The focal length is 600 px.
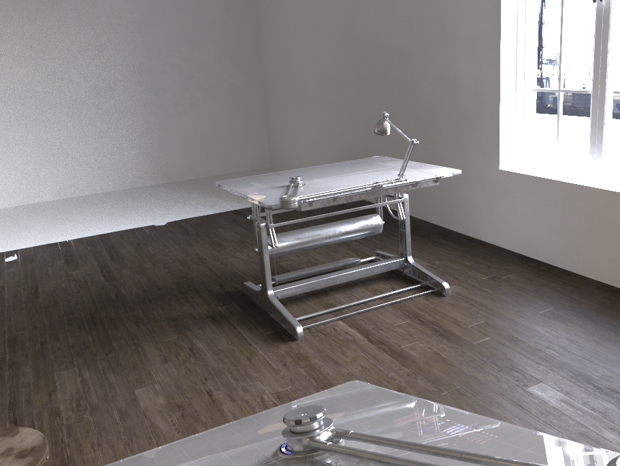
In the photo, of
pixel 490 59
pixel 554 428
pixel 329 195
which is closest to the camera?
pixel 554 428

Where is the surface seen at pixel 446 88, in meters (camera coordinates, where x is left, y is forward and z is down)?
(-1.10, 4.81, -1.17)

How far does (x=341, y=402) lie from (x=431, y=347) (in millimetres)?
1739

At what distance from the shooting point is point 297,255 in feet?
15.6

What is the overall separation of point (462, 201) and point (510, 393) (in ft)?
7.96

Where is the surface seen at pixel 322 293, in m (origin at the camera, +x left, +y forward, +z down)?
(-0.09, 3.96, 0.40)

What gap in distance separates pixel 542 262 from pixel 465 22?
1.87 metres

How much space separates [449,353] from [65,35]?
607 centimetres

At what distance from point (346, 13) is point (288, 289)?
11.1ft

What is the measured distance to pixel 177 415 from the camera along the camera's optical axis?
2.74 meters

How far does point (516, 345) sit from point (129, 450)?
75.8 inches

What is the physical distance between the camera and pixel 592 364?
2.88 metres

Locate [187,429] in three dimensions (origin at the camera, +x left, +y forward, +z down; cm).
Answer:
(53, 263, 84)

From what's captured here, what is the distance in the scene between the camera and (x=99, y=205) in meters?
6.96

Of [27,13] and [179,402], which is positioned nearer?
[179,402]

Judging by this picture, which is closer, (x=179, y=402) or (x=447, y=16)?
(x=179, y=402)

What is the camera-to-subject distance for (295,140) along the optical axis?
25.0 feet

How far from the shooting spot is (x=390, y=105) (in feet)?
18.3

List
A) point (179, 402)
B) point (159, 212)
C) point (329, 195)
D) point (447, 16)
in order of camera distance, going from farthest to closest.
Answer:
point (159, 212)
point (447, 16)
point (329, 195)
point (179, 402)

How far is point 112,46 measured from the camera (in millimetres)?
7289

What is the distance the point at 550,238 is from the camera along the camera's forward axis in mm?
4123

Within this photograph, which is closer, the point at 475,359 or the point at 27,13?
the point at 475,359

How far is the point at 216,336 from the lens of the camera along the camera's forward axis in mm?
3483
